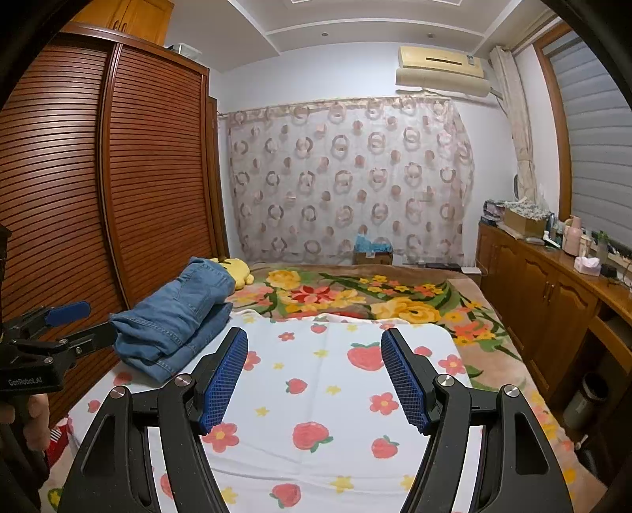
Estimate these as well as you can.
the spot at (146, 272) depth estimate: 0.86 m
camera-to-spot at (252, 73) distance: 1.95 m
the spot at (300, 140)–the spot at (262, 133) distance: 0.38 m
